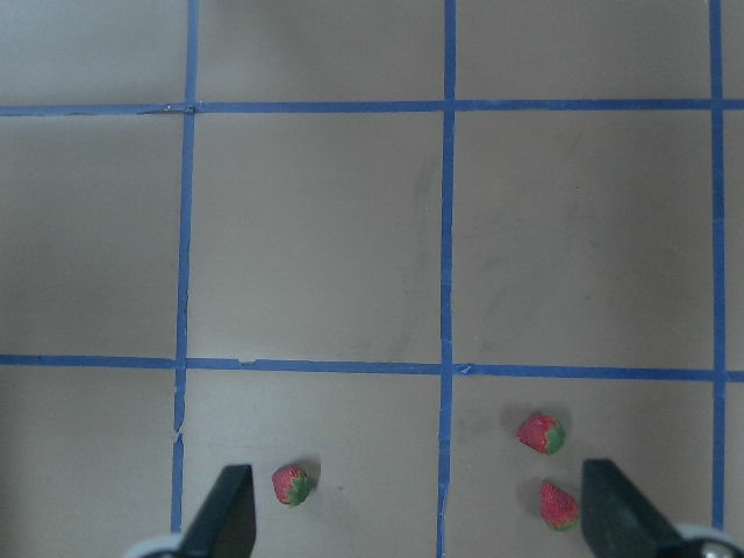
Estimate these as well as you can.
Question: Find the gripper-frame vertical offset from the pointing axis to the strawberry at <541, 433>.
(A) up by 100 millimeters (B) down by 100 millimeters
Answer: B

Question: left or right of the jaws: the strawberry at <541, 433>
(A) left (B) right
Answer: B

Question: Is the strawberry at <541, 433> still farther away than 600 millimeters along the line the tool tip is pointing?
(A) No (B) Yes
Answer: A

